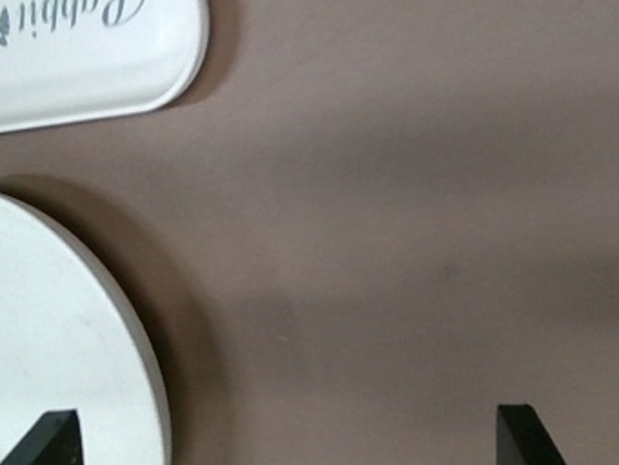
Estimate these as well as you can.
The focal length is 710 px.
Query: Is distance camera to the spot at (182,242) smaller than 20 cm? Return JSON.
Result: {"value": false}
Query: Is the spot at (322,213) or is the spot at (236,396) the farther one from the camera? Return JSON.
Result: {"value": "spot at (236,396)"}
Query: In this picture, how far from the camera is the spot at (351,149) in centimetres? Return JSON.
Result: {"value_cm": 25.0}
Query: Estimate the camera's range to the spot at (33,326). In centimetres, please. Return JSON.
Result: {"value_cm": 33.8}
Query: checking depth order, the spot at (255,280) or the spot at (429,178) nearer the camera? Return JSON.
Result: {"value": "spot at (429,178)"}
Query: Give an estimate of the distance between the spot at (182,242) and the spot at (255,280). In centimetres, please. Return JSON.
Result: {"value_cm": 3.6}
